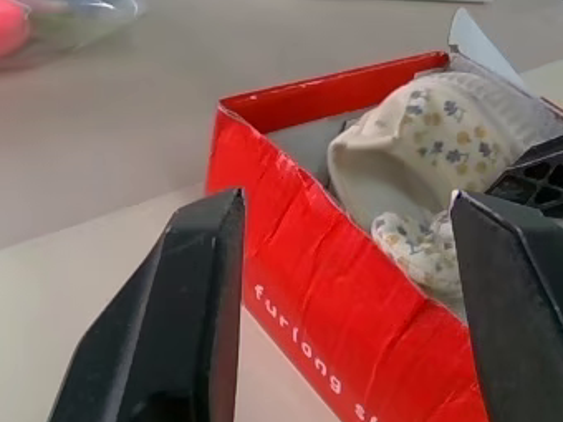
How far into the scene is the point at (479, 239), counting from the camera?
9.1 cm
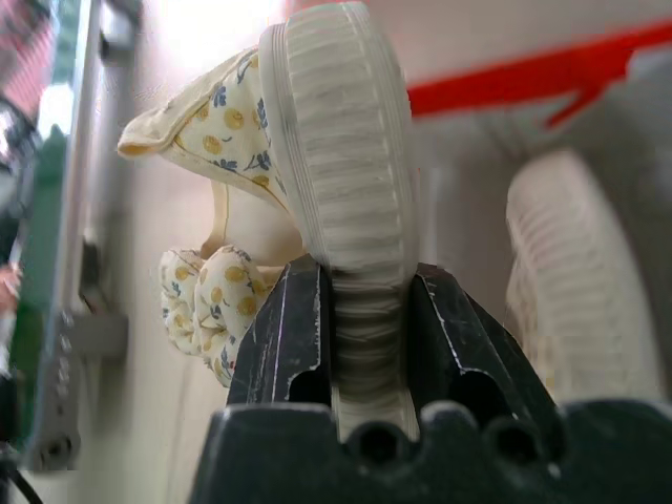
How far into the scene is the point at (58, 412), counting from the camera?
33.3 cm
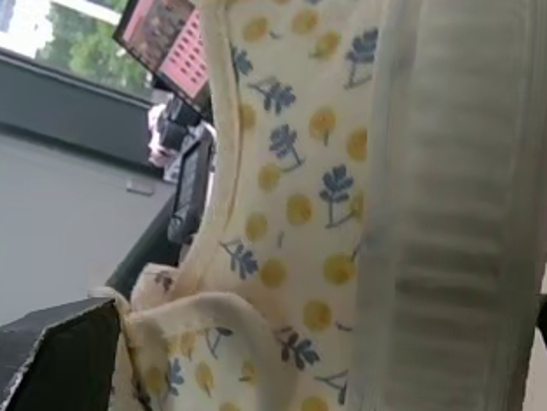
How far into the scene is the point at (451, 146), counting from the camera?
9.7 cm
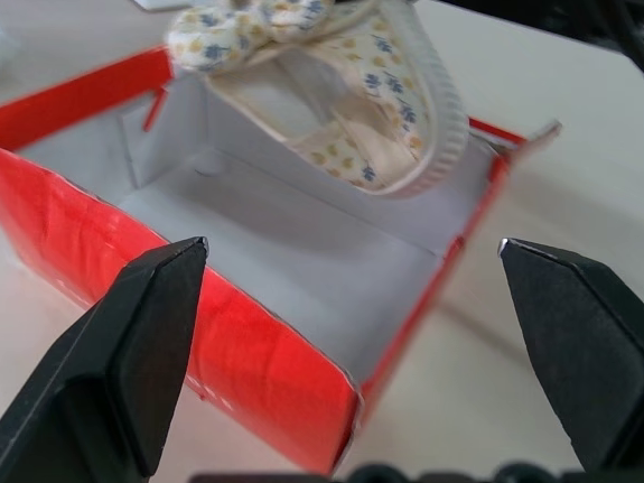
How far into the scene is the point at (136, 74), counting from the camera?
22.4 cm
